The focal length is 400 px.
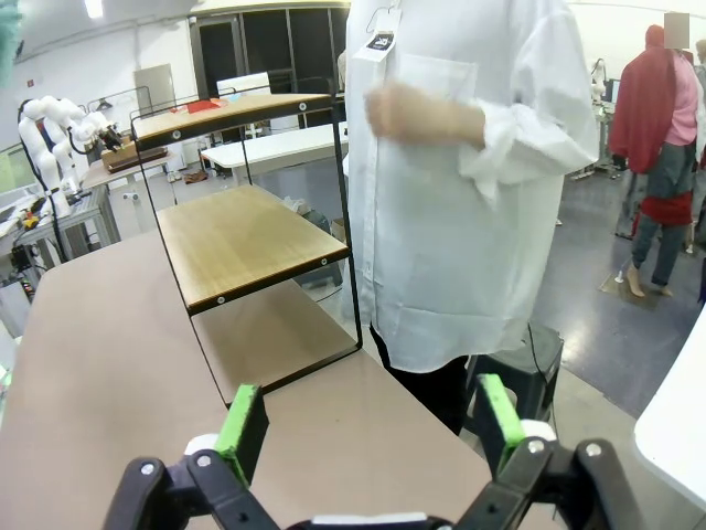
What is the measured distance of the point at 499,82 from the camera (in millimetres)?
430

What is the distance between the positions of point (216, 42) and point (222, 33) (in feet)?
0.554

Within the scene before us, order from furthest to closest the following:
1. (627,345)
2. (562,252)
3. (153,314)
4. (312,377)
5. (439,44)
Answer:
1. (562,252)
2. (627,345)
3. (153,314)
4. (312,377)
5. (439,44)

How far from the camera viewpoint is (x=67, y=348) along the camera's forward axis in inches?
23.80

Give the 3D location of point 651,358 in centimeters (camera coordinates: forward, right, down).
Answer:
(145.9, 139.6, 39.5)

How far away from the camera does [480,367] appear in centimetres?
115.9

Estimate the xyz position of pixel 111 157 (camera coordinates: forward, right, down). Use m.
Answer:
(2.053, -1.479, -0.713)

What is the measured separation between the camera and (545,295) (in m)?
2.021

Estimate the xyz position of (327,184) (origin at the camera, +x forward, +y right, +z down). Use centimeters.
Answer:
(359.0, -24.0, -81.7)

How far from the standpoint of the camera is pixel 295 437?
1.419 ft

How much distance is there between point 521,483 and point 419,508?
0.318 meters

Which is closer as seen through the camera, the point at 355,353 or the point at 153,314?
the point at 355,353

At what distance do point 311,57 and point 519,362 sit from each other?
6446 millimetres

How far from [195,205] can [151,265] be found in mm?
279

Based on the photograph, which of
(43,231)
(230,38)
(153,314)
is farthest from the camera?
(230,38)

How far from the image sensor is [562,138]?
39.4 cm

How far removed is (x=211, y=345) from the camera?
59.5 cm

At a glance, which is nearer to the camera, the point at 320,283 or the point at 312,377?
the point at 312,377

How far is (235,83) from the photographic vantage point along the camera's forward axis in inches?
185.68

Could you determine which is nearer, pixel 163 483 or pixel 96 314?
pixel 163 483

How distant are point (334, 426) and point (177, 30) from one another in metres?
6.183

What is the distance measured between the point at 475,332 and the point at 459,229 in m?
0.174

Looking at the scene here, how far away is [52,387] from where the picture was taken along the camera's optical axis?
20.14 inches
